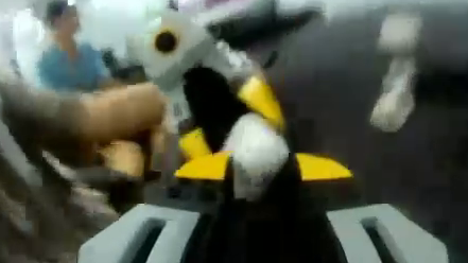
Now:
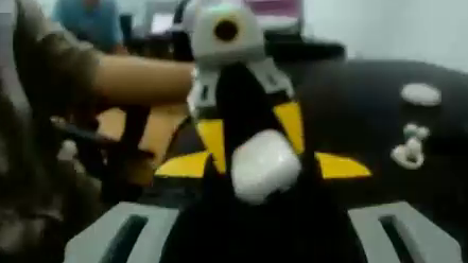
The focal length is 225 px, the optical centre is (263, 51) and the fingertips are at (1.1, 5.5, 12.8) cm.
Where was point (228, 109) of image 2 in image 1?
[202, 114]
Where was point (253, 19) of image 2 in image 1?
[188, 21]
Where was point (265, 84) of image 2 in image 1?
[229, 77]
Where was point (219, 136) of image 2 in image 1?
[201, 145]
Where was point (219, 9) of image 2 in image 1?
[150, 26]
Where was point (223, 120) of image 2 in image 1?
[201, 128]
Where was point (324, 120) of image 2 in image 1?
[302, 94]
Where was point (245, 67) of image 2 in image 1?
[206, 67]
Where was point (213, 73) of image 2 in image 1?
[178, 86]
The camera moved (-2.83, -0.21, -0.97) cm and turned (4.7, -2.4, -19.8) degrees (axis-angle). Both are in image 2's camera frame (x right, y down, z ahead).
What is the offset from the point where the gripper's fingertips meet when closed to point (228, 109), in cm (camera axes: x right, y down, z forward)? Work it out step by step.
In image 1: (202, 114)
Lens distortion: too large to triangulate
Depth by eye ≈ 19.7 cm
Right of the camera ≈ -3.1 cm
Down from the camera ≈ 5.3 cm
From the fingertips = (right, down, depth) - fingertips = (-3.1, 5.3, 19.7) - (1.1, 5.5, 12.8) = (-4.2, -0.2, 6.9) cm
Is that point where the fingertips would close? no
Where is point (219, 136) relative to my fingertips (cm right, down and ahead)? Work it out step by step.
In image 1: (201, 145)
Lens distortion: too large to triangulate
Depth by eye ≈ 15.0 cm
Right of the camera ≈ -3.1 cm
Down from the camera ≈ 6.1 cm
From the fingertips = (right, down, depth) - fingertips = (-3.1, 6.1, 15.0) - (1.1, 5.5, 12.8) = (-4.2, 0.6, 2.2) cm
Is that point where the fingertips would close? no
